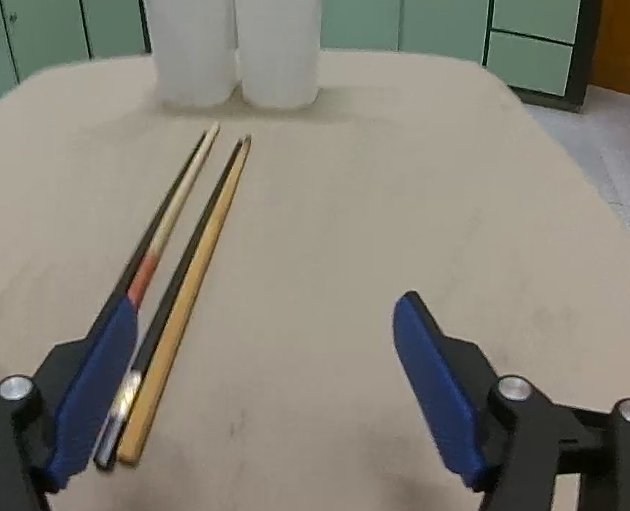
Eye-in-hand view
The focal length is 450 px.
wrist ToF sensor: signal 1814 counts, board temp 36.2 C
How far back from the lens is the beige table at [338, 223]? Answer in a sentence.
Seen from the camera, the beige table at [338, 223] lies at a depth of 0.246 metres.
need distance the beige table at [338, 223] to the spot at [236, 33]
Answer in a sentence.
The beige table at [338, 223] and the spot at [236, 33] are 0.200 metres apart.
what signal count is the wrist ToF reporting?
The wrist ToF signal is 1814 counts.
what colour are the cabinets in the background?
The cabinets are light green.
How far is it from the point at [625, 209] over to the point at [154, 209]? Answer in a sentence.
The distance from the point at [625, 209] to the point at [154, 209] is 1.378 metres.
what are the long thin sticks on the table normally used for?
Picking up food
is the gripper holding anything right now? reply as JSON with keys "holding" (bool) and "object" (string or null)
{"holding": false, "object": null}
